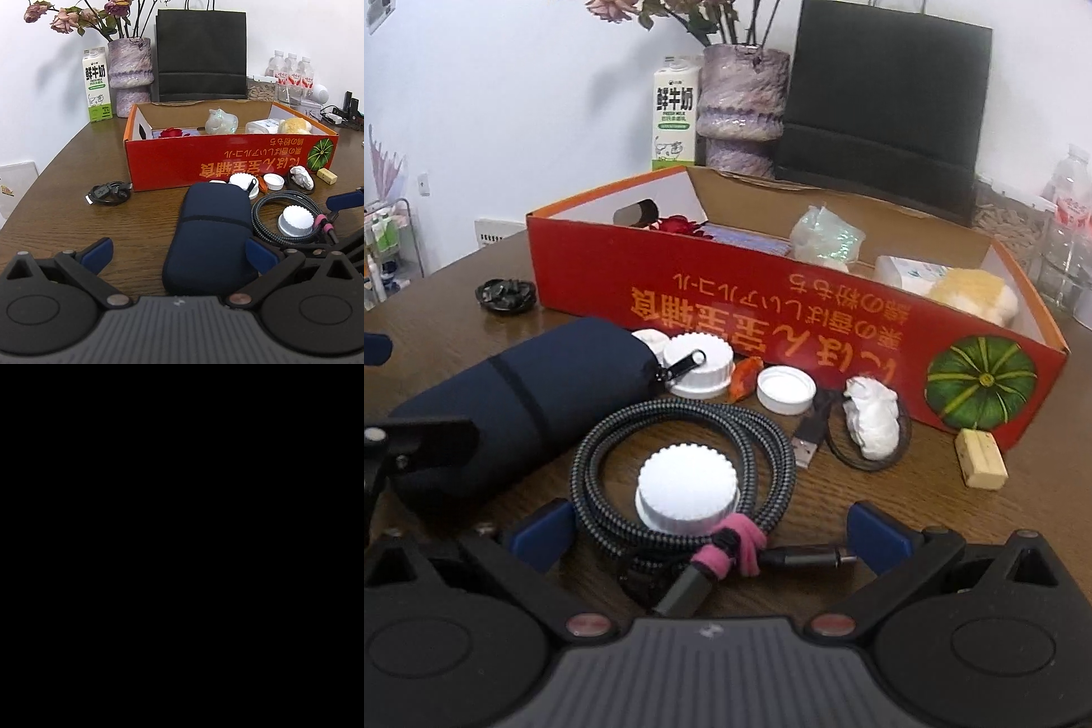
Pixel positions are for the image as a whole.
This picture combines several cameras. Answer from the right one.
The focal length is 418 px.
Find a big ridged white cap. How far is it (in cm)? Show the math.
Location: (687, 488)
Opposite edges: (636, 488), (739, 490)
Size in pixels = √((739 - 636)² + (490 - 488)²) = 103 px
Physical size ≈ 3.8 cm
Distance from the camera = focal length × physical size / size in pixels = 418 × 3.8 / 103 = 15.4 cm
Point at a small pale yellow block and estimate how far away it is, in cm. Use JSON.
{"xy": [981, 459], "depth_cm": 17.4}
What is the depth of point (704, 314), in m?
0.228
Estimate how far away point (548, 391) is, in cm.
17.2
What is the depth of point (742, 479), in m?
0.161
